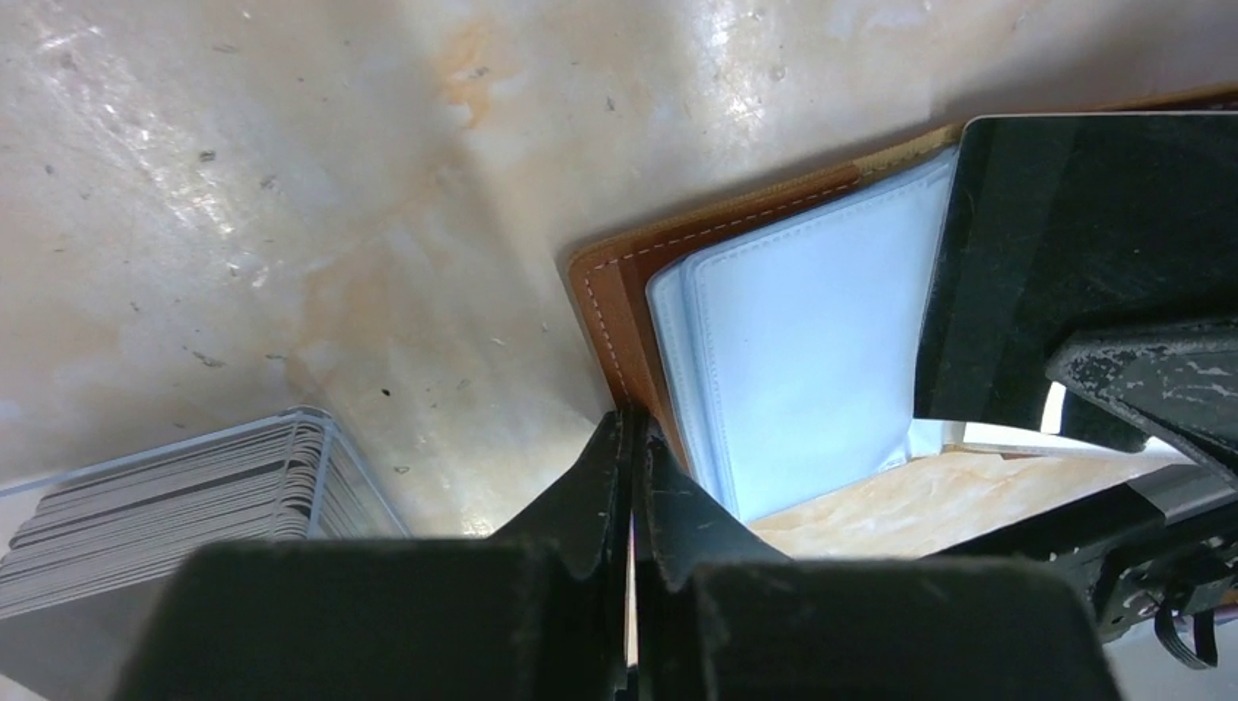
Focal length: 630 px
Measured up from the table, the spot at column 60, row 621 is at 0.033 metres.
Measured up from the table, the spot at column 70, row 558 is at 0.023 metres.
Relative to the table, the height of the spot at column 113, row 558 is 0.026 metres.
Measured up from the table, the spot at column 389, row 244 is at 0.000 metres.
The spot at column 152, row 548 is 0.027 metres above the table.
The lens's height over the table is 0.105 metres.
